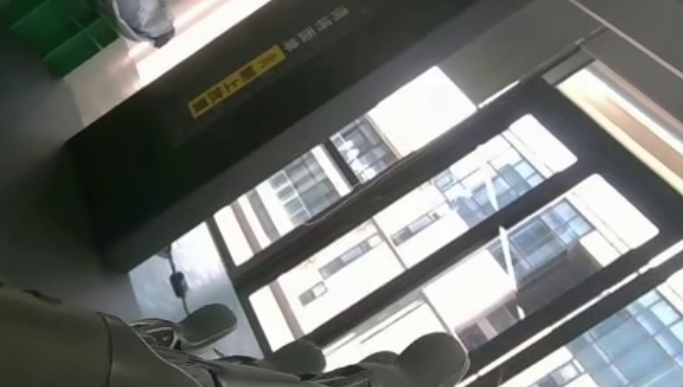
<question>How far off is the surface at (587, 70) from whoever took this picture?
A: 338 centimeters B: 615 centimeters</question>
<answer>A: 338 centimeters</answer>
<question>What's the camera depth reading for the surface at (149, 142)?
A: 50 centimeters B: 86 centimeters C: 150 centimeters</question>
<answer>A: 50 centimeters</answer>
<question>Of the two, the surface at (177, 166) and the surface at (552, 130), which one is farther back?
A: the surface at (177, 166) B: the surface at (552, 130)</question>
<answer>B: the surface at (552, 130)</answer>
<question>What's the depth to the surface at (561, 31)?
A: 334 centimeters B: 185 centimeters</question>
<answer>A: 334 centimeters</answer>
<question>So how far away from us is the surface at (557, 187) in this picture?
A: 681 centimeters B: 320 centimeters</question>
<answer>B: 320 centimeters</answer>
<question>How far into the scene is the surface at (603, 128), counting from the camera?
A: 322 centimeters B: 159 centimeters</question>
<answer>A: 322 centimeters</answer>
